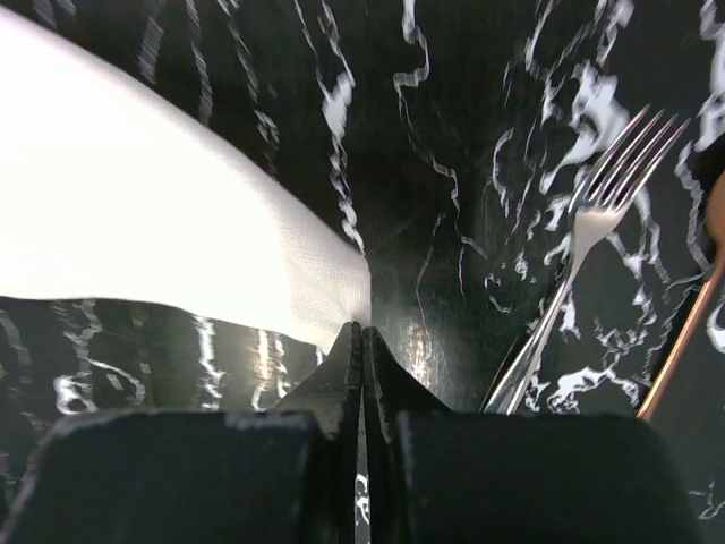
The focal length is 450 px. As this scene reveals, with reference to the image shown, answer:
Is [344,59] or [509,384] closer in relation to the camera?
[344,59]

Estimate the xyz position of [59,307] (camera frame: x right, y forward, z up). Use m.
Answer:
(-0.188, 0.268, -0.019)

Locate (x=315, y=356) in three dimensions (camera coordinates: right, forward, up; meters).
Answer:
(-0.030, 0.259, -0.046)

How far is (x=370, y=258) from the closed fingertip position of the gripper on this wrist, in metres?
0.096

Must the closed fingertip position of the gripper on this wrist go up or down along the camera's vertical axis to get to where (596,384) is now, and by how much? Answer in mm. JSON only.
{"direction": "down", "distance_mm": 41}

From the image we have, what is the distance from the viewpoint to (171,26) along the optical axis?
0.721ft

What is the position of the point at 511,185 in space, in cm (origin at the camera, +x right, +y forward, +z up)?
(7.3, 22.3, 4.6)

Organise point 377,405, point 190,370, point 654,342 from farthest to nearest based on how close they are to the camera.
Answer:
point 190,370 → point 654,342 → point 377,405

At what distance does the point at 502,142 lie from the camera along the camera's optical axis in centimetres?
21.8

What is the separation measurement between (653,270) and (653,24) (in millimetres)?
116

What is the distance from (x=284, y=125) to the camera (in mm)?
227

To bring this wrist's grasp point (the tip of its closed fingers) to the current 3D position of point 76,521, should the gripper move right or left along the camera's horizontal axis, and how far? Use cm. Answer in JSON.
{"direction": "left", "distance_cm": 1.8}

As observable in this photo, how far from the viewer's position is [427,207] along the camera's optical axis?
230 millimetres

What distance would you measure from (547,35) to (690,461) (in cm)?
24.5

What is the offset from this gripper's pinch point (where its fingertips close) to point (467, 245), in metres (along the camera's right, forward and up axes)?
(0.054, 0.084, 0.036)

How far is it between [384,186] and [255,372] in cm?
13.4

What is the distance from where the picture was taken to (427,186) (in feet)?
0.746

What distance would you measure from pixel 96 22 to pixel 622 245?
0.954 ft

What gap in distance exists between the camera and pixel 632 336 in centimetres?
23.6

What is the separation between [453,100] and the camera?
21.5 centimetres

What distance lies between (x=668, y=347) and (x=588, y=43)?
6.34 inches

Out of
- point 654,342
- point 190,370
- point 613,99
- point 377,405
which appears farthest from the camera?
point 190,370

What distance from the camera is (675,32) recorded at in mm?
198

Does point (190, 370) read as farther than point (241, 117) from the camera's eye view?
Yes

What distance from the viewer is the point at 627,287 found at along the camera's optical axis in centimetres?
23.0

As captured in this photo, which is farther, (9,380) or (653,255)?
(9,380)

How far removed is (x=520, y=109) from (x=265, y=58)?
0.419 feet
